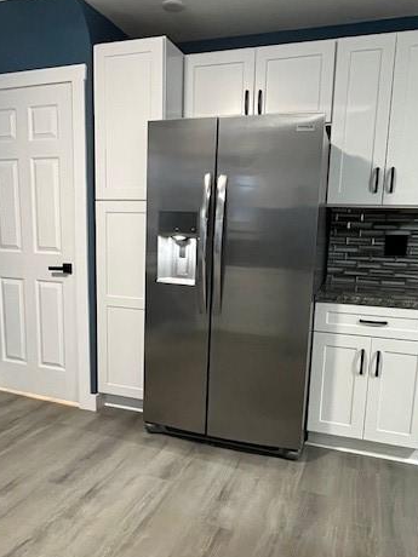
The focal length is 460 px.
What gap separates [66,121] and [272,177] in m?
1.47

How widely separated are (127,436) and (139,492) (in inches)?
24.4

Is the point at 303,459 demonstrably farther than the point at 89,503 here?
Yes

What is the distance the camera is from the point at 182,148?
102 inches

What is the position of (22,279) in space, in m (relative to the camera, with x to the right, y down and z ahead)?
(-1.36, 0.01, 3.32)

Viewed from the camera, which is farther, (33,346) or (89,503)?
(33,346)

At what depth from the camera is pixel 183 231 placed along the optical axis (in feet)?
8.60

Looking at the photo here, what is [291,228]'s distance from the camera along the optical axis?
2423 millimetres

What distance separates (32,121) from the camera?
3122 millimetres

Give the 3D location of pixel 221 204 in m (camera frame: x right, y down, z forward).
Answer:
(0.06, -0.40, 2.51)

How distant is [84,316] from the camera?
3.12 metres

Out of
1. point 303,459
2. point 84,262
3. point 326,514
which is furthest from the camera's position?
point 84,262

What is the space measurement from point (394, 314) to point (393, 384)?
1.29 feet

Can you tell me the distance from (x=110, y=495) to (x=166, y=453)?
1.64 ft

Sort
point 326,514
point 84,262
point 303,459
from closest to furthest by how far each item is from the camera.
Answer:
point 326,514
point 303,459
point 84,262

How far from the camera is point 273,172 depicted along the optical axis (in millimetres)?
2438

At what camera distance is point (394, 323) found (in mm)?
2518

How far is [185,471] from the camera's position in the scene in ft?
7.94

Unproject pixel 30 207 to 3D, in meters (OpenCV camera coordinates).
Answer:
(-1.25, -0.49, 3.22)

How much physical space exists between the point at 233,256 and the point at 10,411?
6.34ft

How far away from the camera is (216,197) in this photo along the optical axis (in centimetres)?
253

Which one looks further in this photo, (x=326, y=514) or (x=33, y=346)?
(x=33, y=346)

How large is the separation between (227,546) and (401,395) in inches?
50.5
